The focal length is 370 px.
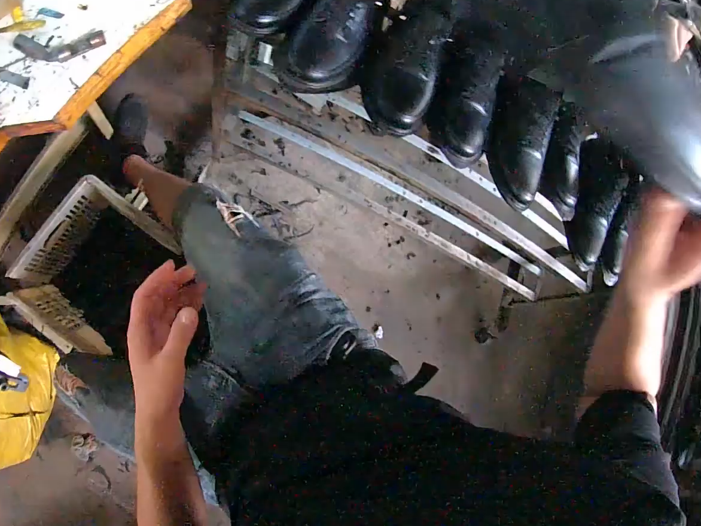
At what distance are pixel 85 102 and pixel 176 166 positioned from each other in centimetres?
79.6

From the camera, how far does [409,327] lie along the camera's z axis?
130.8 cm

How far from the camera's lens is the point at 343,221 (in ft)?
4.19

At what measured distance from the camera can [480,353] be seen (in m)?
1.34

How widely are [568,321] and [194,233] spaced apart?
124.2cm

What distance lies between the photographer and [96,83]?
1.207 ft

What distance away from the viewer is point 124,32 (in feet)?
1.22

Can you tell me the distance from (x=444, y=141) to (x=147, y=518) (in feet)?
2.13

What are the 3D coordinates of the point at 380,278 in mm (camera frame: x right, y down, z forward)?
(107, 54, 1277)

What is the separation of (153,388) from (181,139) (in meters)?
1.02

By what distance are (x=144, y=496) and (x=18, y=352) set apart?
2.815ft

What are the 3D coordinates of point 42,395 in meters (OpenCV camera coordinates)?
(-0.931, 0.463, 0.794)

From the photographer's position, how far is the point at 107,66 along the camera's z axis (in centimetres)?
36.7

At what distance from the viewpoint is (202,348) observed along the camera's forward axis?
511mm

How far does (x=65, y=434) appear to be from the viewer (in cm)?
84.3

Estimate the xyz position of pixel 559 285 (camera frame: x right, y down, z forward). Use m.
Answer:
(0.756, 0.094, 1.153)

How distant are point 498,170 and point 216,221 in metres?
0.49

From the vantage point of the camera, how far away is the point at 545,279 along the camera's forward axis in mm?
1166
